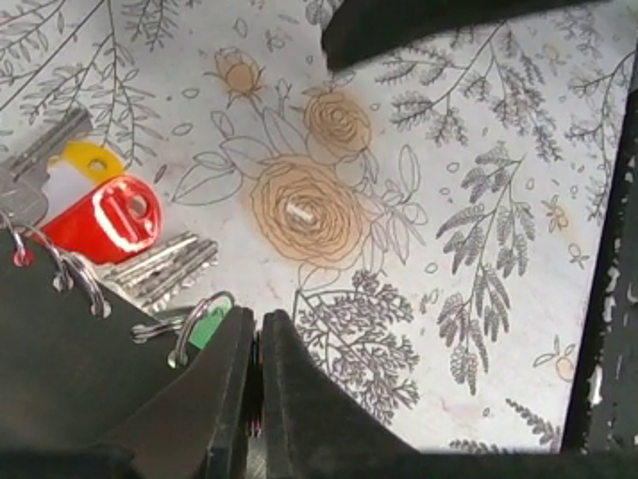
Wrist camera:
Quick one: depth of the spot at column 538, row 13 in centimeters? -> 17.5 centimeters.
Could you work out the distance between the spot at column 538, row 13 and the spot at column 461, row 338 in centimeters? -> 10.2 centimeters.
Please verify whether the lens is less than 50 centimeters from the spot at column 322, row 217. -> Yes.
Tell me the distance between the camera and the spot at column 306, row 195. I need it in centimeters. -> 22.5 centimeters.
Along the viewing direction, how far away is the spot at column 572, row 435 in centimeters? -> 22.9 centimeters.
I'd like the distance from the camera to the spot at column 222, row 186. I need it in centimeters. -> 21.1 centimeters.
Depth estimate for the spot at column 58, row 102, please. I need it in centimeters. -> 19.9 centimeters.
